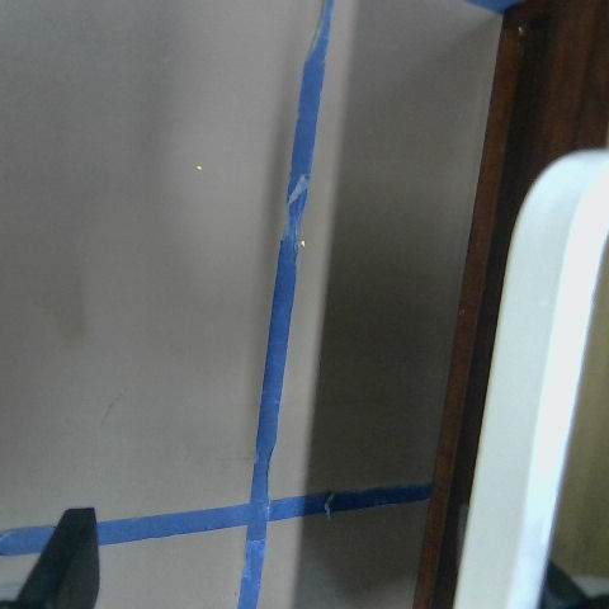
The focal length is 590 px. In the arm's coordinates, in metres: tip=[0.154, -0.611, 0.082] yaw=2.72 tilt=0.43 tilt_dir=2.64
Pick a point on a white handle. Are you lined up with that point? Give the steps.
White handle: at (533, 379)
Where the gripper would land: (167, 418)
Offset right in the picture: about 0.052 m
Offset up in the picture: about 0.041 m
Picture right, in the arm's axes = (cos(yaw), sin(yaw)) = (cos(2.72), sin(2.72)) = (-0.912, 0.409)
Picture up, in the arm's axes = (-sin(yaw), cos(yaw)) = (-0.409, -0.912)
Move = offset right * picture right + offset up * picture up = 0.052 * (-0.912, 0.409) + 0.041 * (-0.409, -0.912) = (-0.064, -0.016) m
New position = tip + move = (0.154, -0.611) + (-0.064, -0.016) = (0.090, -0.627) m
Distance to move = sqrt((-0.064)^2 + (-0.016)^2) = 0.066 m
Lined up (within 0.02 m)? 0.066 >= 0.02, so no
